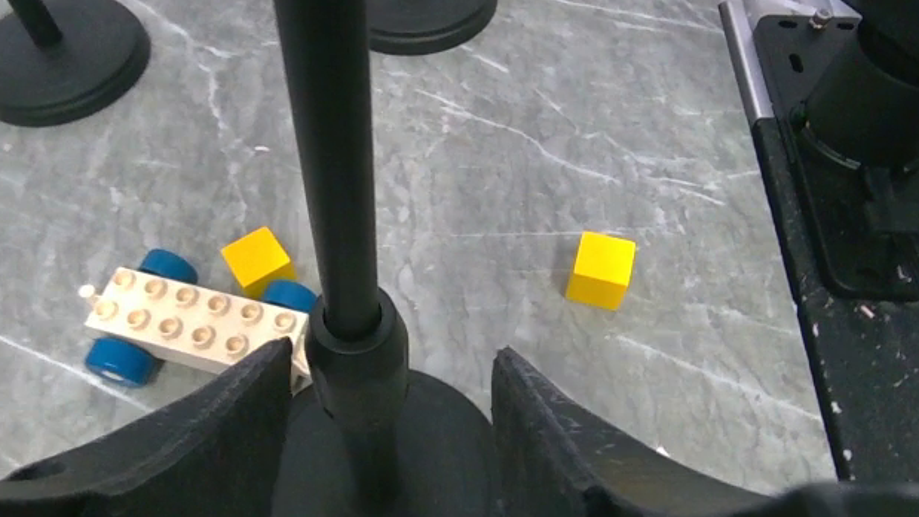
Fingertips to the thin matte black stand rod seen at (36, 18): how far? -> 36.4 cm
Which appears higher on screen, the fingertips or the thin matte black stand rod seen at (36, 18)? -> the thin matte black stand rod seen at (36, 18)
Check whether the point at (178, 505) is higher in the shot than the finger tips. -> no
